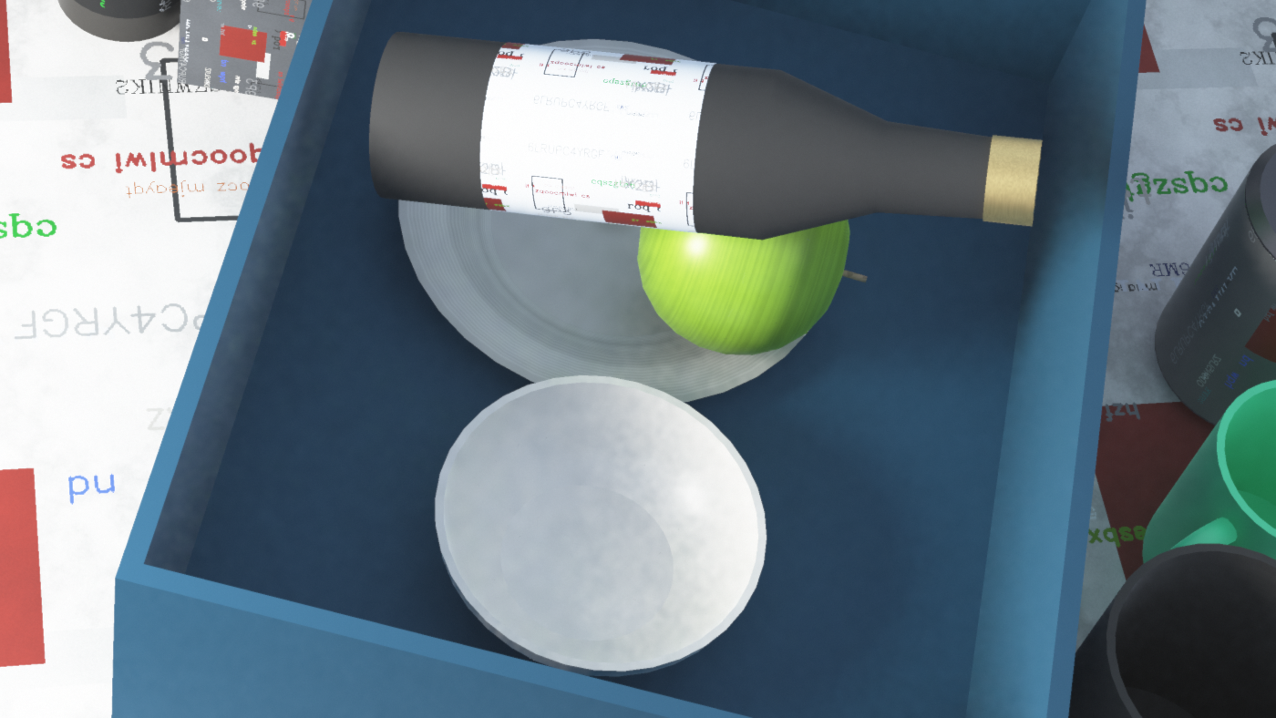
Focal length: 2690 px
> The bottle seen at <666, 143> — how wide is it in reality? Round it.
Something like 6cm.
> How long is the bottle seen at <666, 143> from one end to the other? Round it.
around 23cm
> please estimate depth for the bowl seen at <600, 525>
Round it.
Its depth is about 99cm.
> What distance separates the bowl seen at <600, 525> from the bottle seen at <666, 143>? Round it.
My estimate is 15cm.
